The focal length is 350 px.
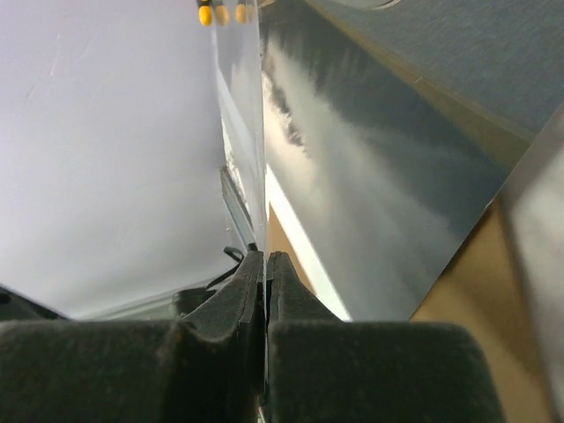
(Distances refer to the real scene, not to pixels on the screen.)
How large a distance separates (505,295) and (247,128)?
321 mm

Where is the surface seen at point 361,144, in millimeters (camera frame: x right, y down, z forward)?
(38, -34, 170)

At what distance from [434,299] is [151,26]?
497 mm

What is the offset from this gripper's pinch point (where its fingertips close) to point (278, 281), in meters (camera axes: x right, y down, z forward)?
(0.004, 0.001, -0.045)

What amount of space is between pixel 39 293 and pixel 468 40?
0.801 metres

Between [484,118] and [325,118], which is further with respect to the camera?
[325,118]

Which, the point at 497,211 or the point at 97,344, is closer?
the point at 97,344

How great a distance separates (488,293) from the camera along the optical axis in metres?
0.117

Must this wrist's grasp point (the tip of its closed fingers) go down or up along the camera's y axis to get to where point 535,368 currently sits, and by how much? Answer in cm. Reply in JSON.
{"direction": "down", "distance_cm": 2.9}

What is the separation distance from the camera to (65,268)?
2.143ft

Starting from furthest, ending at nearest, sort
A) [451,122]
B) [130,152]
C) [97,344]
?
[130,152] > [451,122] > [97,344]

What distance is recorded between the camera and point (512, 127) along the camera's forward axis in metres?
0.097

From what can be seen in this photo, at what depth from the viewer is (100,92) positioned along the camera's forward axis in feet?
1.614

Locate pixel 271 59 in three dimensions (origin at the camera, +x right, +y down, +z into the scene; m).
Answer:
(-0.009, -0.115, 0.258)

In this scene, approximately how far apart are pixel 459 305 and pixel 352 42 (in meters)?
0.122

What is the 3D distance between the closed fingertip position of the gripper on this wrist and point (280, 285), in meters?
0.048

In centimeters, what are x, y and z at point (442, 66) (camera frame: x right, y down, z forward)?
(5.3, -4.9, 11.4)

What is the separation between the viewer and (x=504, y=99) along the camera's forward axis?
0.097 metres

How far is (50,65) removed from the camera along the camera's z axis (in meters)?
0.453

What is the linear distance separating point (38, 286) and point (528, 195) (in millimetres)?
792

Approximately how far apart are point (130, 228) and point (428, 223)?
0.621 metres

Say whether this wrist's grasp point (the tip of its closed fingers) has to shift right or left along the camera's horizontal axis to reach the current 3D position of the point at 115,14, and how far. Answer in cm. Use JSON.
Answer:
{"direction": "left", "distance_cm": 21.4}

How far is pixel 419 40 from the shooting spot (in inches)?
4.73

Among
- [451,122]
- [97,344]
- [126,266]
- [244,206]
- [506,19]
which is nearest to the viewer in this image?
[97,344]

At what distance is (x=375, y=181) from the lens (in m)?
0.166

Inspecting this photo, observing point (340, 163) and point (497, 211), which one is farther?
point (340, 163)

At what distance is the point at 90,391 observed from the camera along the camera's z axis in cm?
3.0
